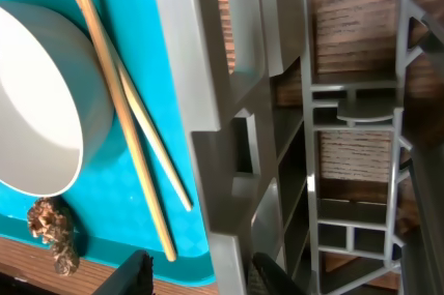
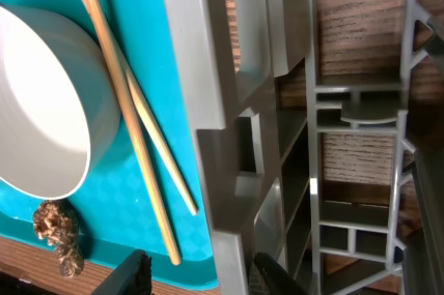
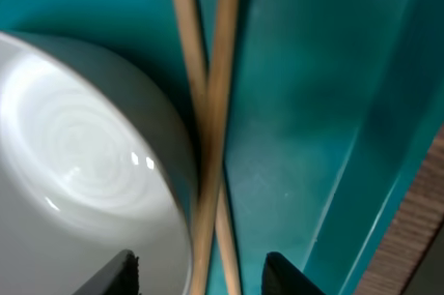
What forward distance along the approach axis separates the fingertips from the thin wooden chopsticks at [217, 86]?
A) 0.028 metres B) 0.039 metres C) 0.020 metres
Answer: B)
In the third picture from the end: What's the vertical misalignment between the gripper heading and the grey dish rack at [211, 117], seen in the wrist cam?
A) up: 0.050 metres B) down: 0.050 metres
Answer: A)
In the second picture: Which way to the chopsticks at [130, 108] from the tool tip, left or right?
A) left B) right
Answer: A)
